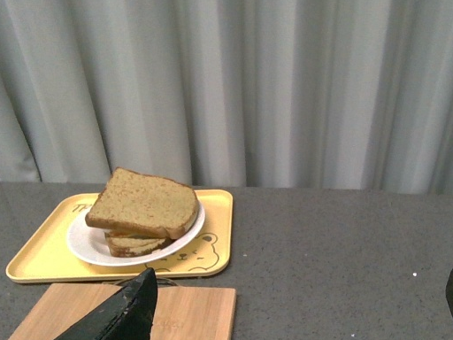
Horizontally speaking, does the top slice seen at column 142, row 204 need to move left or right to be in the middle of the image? right
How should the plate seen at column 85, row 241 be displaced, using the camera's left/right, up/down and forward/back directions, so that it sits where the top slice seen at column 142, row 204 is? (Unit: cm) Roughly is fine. right 9, then up 5, then back 1
